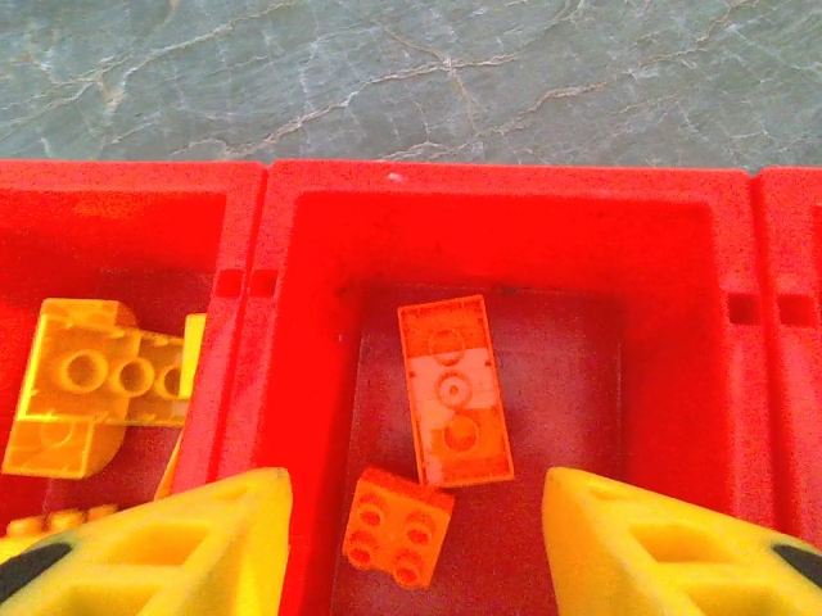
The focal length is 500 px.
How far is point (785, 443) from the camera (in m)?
0.101
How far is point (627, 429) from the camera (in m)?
0.171
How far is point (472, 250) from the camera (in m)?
0.155
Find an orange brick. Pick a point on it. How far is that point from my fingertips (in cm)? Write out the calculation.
Where the fingertips would meet: at (418, 492), depth ≈ 9.3 cm
Orange brick: at (398, 520), depth ≈ 16.1 cm
Ahead = object depth - fingertip depth = 16.1 - 9.3 = 6.8 cm
Right of the fingertips ≈ -0.6 cm
Down from the fingertips ≈ 3.4 cm
Total distance = sqrt(ahead^2 + right^2 + down^2) = sqrt(6.8^2 + (-0.6)^2 + 3.4^2) = 7.6 cm
